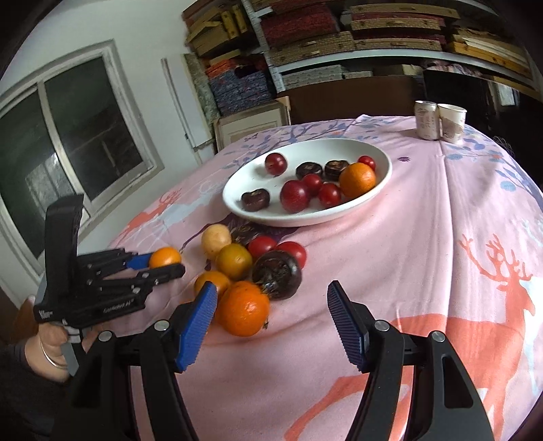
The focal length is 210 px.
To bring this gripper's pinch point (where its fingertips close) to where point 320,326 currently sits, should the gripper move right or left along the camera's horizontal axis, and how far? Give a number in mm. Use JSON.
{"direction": "right", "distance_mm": 35}

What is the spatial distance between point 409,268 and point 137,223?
20.22 inches

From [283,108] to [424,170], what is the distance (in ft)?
3.821

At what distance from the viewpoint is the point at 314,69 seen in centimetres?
100.7

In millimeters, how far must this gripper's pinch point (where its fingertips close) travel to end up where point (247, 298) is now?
29

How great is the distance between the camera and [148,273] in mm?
178

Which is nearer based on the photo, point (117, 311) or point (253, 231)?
point (117, 311)

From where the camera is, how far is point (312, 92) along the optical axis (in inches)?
42.53

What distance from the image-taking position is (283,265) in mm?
165

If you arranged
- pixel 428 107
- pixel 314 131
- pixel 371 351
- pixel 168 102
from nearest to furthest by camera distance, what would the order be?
1. pixel 371 351
2. pixel 428 107
3. pixel 314 131
4. pixel 168 102

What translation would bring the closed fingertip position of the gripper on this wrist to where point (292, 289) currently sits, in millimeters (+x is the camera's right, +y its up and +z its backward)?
(14, -11, -38)

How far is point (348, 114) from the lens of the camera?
1051mm

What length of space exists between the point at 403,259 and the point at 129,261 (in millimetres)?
294

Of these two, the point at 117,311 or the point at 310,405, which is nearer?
the point at 310,405

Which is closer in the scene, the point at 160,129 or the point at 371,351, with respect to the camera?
the point at 371,351

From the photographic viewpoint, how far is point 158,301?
0.216 metres

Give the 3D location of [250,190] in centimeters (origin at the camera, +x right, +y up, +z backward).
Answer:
(-3.9, 7.1, -35.1)

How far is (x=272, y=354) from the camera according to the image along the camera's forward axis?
137 millimetres

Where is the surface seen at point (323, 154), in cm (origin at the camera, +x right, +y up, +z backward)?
(9.6, 14.5, -37.0)

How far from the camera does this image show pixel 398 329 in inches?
4.69

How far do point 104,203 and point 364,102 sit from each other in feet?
5.617

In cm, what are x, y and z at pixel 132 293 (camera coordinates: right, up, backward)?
(-11.9, -5.3, -14.3)

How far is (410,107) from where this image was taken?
82.6 cm

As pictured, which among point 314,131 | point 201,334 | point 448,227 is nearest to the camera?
point 201,334

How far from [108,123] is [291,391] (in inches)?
64.02

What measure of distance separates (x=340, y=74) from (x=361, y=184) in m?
1.220

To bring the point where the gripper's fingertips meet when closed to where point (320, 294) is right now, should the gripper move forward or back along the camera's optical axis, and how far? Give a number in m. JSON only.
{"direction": "forward", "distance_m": 0.041}
